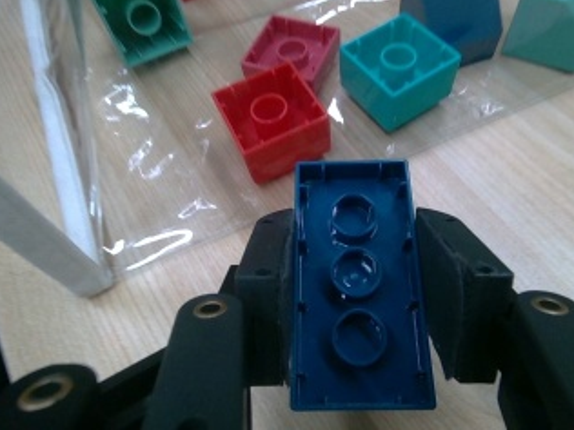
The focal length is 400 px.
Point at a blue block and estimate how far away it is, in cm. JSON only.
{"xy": [400, 62], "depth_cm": 14.7}
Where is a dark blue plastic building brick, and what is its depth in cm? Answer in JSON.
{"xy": [346, 293], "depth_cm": 8.6}
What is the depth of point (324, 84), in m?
0.167
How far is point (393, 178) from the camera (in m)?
0.100
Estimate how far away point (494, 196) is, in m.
0.139
